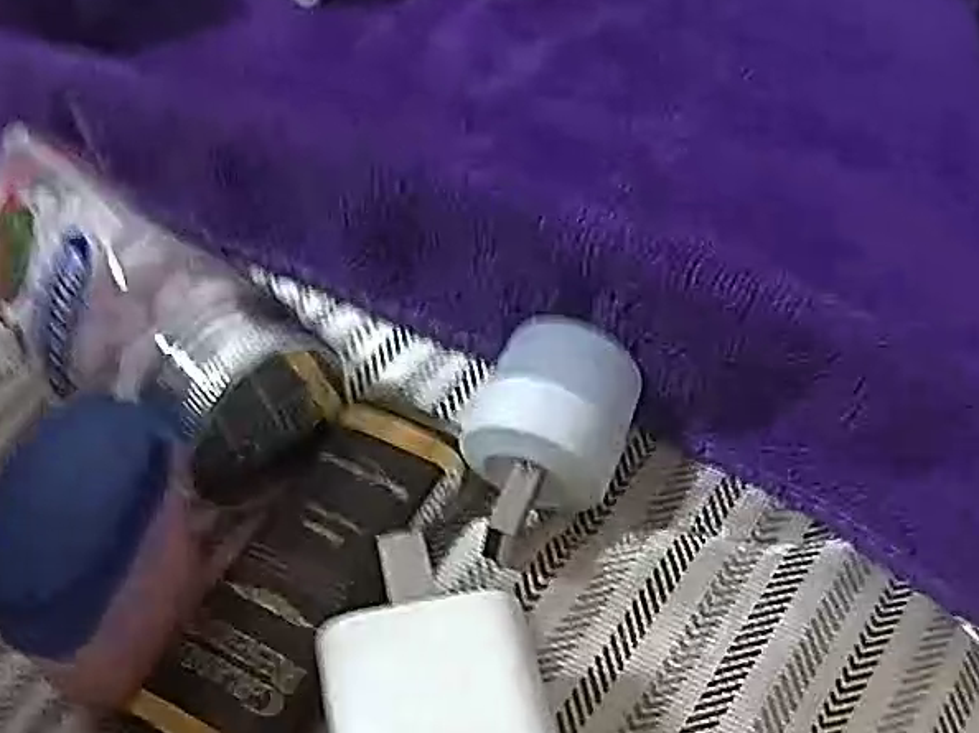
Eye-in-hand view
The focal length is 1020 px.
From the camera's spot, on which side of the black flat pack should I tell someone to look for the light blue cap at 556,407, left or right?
Right

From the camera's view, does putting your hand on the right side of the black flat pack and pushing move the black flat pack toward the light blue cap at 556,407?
No

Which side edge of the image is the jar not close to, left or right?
Right

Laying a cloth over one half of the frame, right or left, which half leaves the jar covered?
Left

